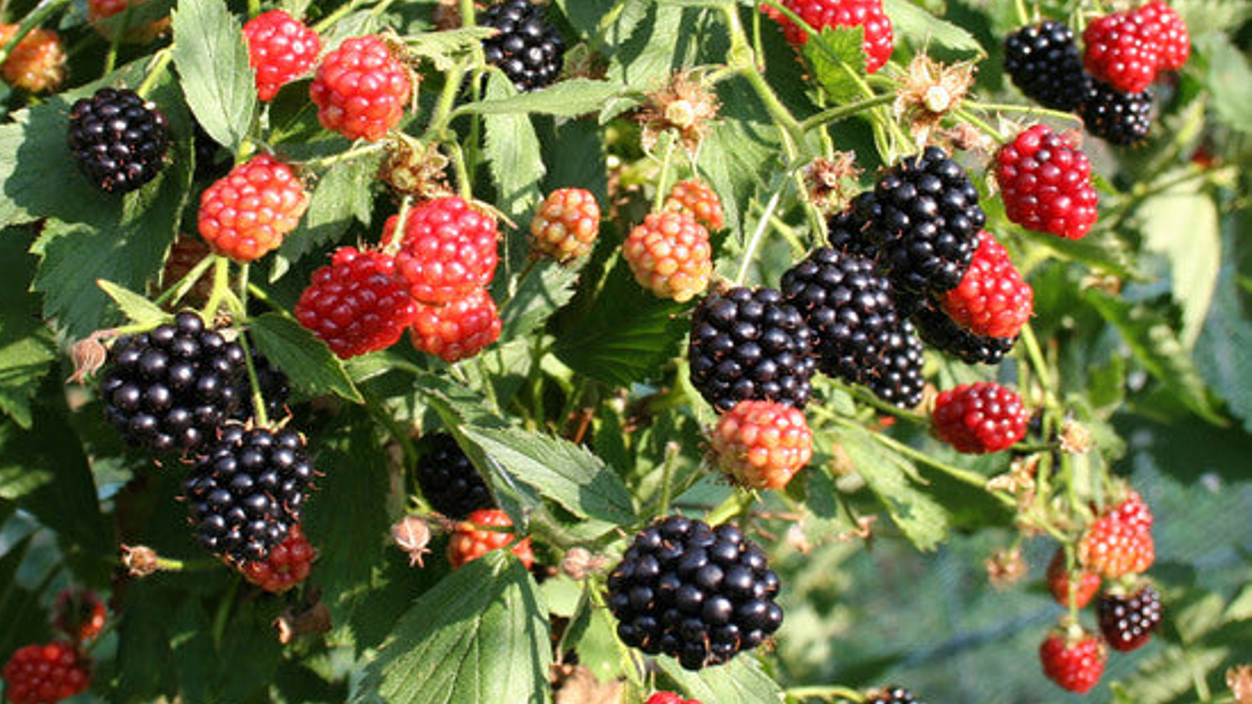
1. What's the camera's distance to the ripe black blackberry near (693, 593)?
31.0 cm.
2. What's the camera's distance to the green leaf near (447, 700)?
35.2 cm.
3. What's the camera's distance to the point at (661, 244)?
33.2 cm.
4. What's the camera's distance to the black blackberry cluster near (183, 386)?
31.9 cm.
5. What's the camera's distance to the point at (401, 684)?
35.2 cm.
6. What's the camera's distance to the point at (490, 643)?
35.5 cm.
